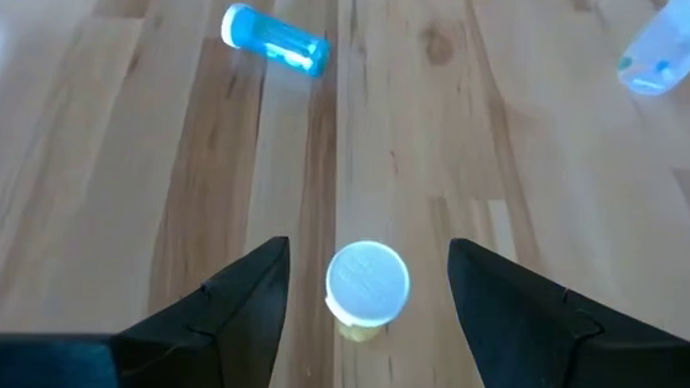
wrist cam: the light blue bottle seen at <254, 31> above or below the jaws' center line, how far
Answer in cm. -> up by 6.2
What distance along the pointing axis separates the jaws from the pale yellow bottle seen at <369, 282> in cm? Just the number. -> 0.8
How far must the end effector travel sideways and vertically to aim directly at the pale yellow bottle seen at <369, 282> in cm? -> left by 0.1, down by 1.4
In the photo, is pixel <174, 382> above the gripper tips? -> no
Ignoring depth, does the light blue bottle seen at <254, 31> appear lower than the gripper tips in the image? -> no
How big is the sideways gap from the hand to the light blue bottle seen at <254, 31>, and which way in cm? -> left by 6.3
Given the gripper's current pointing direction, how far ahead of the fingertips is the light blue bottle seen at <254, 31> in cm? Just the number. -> 16.1
